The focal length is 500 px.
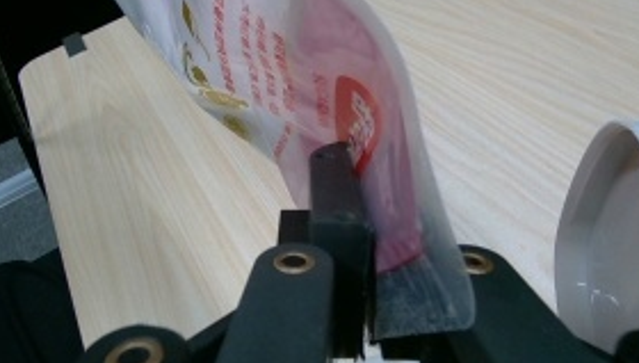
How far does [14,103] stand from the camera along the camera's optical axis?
1.367 feet

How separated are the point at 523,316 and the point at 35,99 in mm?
527

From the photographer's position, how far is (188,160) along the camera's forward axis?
0.382 metres

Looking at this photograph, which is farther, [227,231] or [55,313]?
[55,313]

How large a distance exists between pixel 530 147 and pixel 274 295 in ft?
0.985

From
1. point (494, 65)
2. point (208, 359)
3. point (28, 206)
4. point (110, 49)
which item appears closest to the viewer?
point (208, 359)

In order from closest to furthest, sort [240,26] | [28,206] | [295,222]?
[295,222] < [240,26] < [28,206]

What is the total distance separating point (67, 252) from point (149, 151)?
98mm

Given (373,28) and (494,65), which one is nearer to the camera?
(373,28)

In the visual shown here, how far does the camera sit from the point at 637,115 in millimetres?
328

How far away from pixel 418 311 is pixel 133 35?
530mm

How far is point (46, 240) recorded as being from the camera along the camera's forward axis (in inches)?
46.92

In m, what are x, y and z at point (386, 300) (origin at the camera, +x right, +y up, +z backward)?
(0.010, -0.018, -0.077)

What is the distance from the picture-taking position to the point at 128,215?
35.7cm

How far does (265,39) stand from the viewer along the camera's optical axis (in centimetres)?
13.1

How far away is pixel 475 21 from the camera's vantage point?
0.423 m

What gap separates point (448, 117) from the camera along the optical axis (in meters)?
0.357

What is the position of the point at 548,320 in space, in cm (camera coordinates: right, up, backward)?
(2.9, -1.7, -6.4)

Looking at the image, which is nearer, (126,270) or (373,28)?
(373,28)

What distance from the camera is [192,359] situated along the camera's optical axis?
6.5 centimetres

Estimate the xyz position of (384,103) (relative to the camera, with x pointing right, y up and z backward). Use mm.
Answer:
(11, 13, -84)

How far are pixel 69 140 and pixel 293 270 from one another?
417 mm

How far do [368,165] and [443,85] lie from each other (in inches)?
12.22
